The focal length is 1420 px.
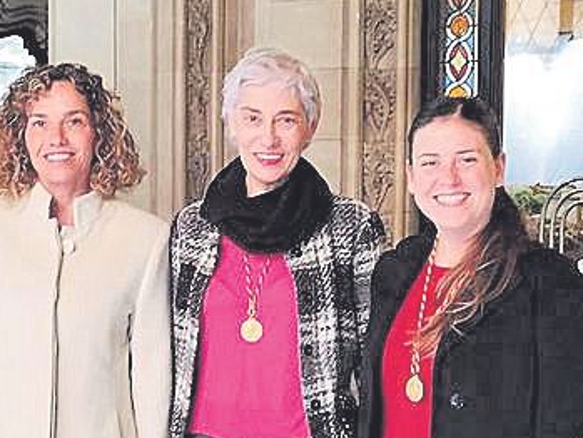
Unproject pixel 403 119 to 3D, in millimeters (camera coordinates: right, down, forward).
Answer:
(490, -436, 6289)

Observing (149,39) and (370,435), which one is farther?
(149,39)

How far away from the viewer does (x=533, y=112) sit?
20.4ft

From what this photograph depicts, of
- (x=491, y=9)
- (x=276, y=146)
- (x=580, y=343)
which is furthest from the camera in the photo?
(x=491, y=9)

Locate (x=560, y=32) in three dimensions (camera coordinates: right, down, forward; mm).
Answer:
(1151, -798, 6181)

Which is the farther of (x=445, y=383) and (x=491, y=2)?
(x=491, y=2)

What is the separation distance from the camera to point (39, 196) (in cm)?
322

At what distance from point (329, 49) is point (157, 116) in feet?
2.95

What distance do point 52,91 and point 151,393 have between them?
0.72 m

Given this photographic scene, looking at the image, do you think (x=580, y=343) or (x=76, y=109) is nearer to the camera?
(x=580, y=343)

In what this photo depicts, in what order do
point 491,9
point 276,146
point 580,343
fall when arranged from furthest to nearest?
point 491,9, point 276,146, point 580,343

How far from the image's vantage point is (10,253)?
3.18 metres

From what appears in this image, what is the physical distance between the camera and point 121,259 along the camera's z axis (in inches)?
127

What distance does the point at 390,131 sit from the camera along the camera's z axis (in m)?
6.34

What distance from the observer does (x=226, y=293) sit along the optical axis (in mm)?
3168

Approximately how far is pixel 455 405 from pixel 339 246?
597mm

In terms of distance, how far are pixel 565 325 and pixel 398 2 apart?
12.7 feet

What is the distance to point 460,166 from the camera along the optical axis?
2.75m

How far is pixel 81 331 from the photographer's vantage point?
3154mm

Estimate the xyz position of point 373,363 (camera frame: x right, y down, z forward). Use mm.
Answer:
(163, 289, 2843)

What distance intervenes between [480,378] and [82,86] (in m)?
1.17

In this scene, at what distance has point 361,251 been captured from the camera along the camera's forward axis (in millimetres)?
3149

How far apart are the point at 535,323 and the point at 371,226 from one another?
0.64m
